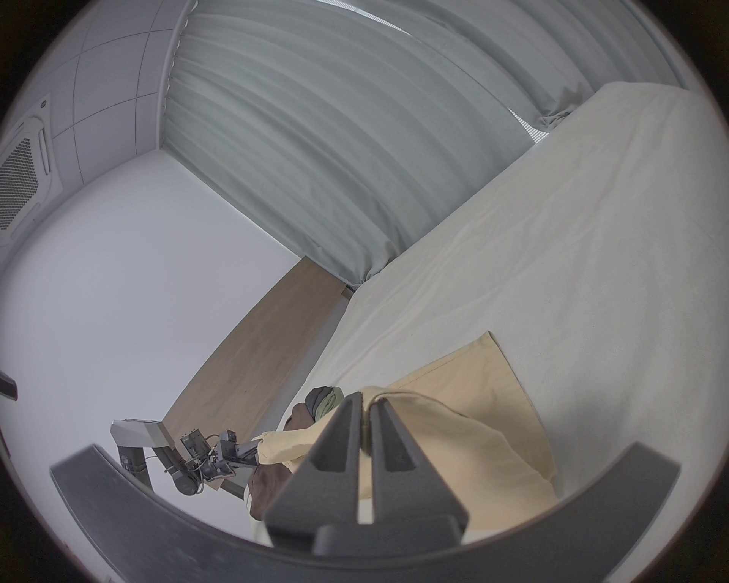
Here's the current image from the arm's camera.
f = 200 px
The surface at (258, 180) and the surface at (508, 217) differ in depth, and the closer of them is the surface at (508, 217).
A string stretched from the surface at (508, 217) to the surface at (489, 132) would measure 53.2 cm.
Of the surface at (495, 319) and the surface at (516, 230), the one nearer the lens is the surface at (495, 319).
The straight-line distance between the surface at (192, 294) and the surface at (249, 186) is 83.2 cm.
